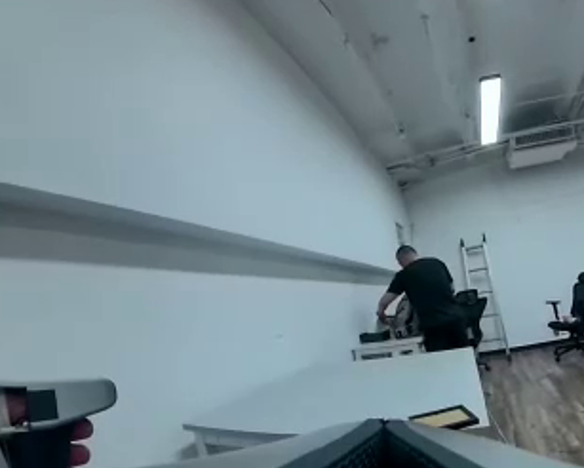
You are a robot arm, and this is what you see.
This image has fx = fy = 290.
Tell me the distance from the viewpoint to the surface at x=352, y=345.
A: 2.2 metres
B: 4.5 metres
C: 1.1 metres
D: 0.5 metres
A: 2.2 metres
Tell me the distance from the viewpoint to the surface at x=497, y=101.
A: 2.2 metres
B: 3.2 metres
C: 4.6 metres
A: 2.2 metres
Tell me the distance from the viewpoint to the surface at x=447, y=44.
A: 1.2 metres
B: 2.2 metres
B: 2.2 metres
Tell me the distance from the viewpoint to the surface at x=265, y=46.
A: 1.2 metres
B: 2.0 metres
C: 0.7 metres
B: 2.0 metres
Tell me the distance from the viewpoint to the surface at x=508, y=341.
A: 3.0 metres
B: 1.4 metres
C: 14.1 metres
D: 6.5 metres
A: 3.0 metres
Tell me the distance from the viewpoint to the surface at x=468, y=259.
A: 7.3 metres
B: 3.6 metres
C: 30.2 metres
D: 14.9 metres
B: 3.6 metres
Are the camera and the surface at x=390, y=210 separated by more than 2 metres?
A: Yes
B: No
A: Yes
